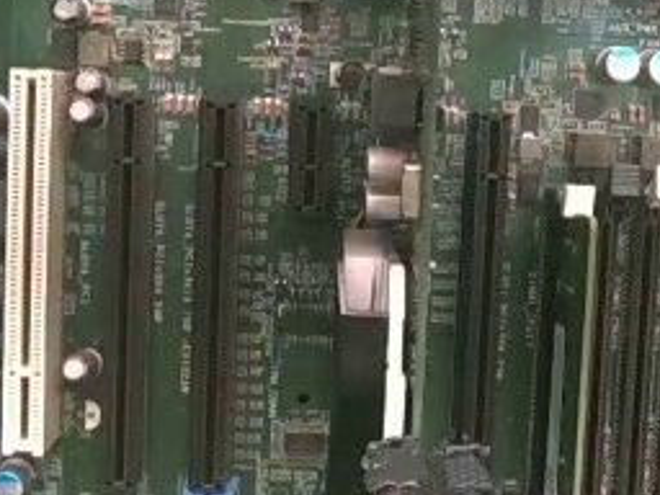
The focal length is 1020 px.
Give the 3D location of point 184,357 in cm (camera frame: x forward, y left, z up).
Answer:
(24.2, 3.4, -2.5)

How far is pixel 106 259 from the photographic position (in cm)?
23.8

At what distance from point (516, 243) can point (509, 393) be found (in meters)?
0.04

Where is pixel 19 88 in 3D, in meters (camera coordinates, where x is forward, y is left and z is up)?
(0.221, 0.067, 0.035)

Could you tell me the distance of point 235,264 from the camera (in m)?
0.24

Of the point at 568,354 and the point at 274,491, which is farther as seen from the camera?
the point at 274,491

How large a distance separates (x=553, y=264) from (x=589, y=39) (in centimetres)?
5.3

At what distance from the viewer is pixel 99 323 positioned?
0.24m

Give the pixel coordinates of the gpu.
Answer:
(398, 297)

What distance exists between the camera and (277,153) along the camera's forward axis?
0.24 metres

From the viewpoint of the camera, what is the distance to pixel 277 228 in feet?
0.78

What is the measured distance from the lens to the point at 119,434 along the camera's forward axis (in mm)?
243

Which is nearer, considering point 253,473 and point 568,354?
point 568,354

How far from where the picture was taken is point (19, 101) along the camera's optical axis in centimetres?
22.1

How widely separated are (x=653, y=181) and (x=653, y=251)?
21mm

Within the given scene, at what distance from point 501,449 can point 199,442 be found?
0.07m

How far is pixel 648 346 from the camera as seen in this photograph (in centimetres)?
24.0
